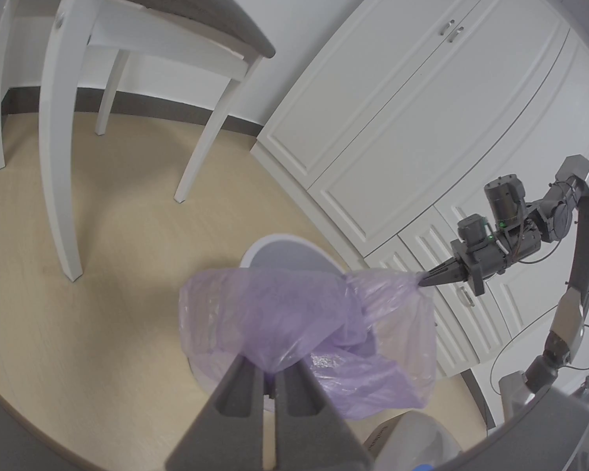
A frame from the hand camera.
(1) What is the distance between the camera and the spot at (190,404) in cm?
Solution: 24.6 cm
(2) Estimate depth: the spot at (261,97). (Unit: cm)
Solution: 101.4 cm
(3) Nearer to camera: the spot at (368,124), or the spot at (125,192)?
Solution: The spot at (125,192)
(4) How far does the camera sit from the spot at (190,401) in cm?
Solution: 24.9 cm
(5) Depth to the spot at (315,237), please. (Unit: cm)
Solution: 90.7 cm
